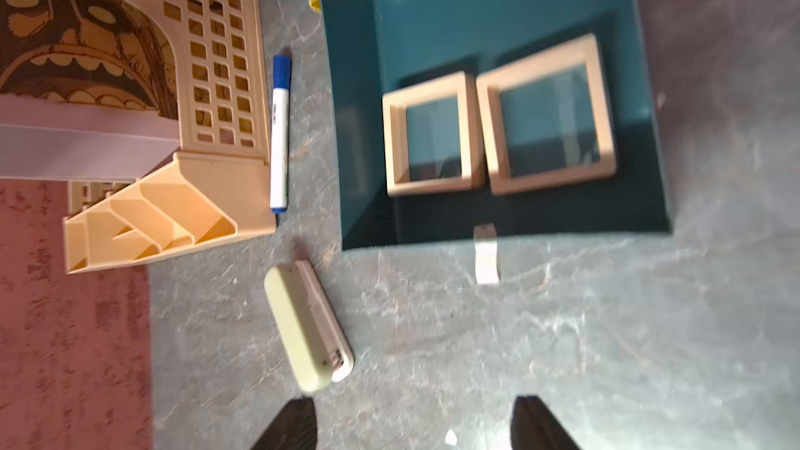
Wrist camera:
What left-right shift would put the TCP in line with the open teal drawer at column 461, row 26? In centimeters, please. To be in line with the open teal drawer at column 461, row 26, the fingertips should slide 3.6 cm to the right.
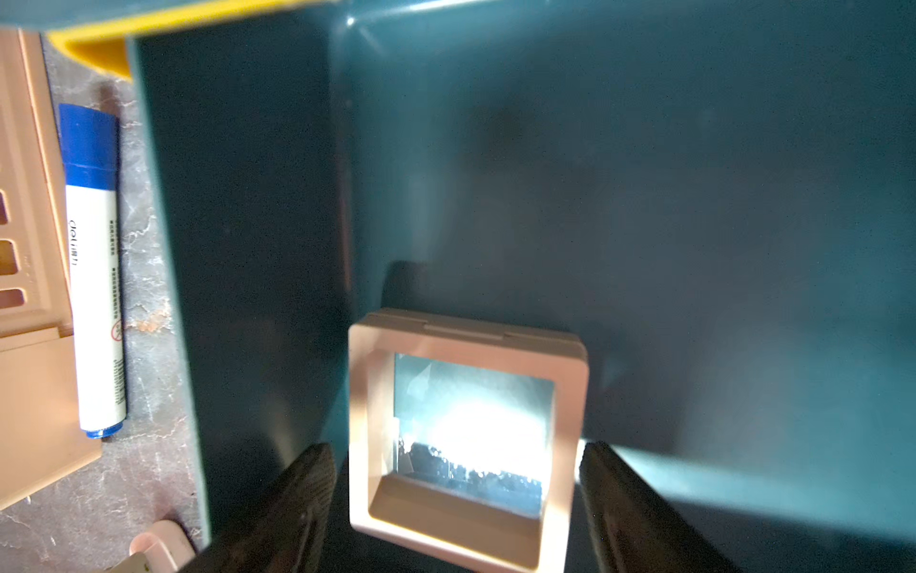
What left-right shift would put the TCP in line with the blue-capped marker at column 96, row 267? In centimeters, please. To be in line with the blue-capped marker at column 96, row 267, the fingertips should slide 16.4 cm to the left.
